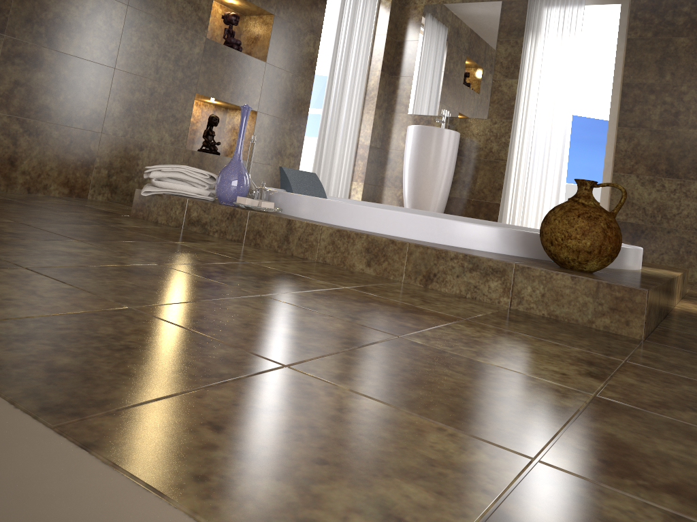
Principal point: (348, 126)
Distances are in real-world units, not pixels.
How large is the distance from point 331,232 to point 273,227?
25cm

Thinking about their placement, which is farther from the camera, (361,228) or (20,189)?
(20,189)

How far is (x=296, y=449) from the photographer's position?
0.55 m

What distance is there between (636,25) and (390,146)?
2323 mm

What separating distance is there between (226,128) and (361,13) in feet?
5.41

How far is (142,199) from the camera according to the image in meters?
2.52

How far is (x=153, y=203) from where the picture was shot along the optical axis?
8.12 ft

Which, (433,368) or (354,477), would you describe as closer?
(354,477)

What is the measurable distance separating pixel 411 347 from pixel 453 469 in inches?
17.7

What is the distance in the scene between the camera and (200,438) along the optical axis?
21.3 inches

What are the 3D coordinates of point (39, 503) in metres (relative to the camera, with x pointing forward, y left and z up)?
(0.41, 0.21, -0.26)

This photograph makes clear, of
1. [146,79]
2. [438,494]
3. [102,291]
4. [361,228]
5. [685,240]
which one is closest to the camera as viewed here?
[438,494]

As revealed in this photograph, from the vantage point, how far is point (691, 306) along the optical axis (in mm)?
2433

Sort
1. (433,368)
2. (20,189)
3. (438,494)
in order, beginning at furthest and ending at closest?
1. (20,189)
2. (433,368)
3. (438,494)

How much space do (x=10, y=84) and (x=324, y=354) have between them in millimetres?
2465

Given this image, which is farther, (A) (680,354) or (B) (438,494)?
(A) (680,354)

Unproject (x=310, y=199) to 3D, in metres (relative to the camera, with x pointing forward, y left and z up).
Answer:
(2.23, 0.15, -0.28)

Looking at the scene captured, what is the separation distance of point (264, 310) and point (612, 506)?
71 centimetres

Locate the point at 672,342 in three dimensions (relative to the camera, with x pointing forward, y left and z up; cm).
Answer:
(148, -82, -55)

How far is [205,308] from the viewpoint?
3.45ft

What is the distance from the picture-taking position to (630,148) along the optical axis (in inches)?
176

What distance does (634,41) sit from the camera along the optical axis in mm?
4601

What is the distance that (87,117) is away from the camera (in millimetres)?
3072
